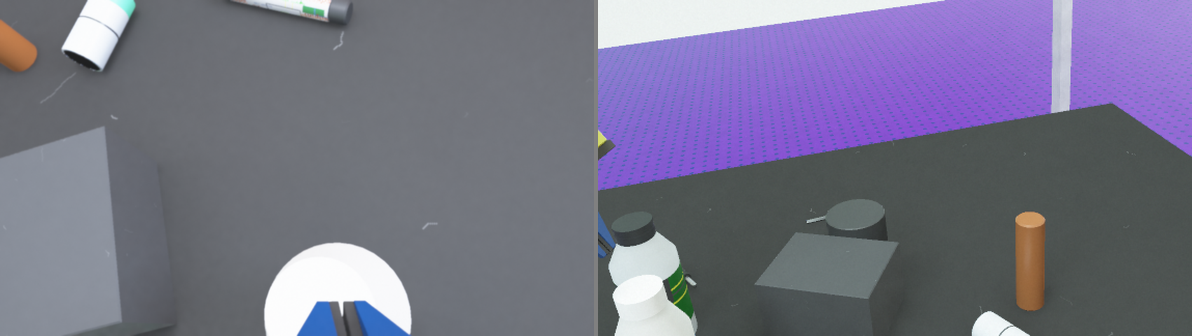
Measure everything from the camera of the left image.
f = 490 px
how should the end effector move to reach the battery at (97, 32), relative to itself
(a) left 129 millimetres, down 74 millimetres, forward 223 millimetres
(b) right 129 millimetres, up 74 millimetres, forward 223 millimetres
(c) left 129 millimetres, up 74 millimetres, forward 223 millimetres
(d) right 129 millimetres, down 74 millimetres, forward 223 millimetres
(c)
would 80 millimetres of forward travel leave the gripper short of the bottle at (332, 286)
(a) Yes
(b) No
(b)
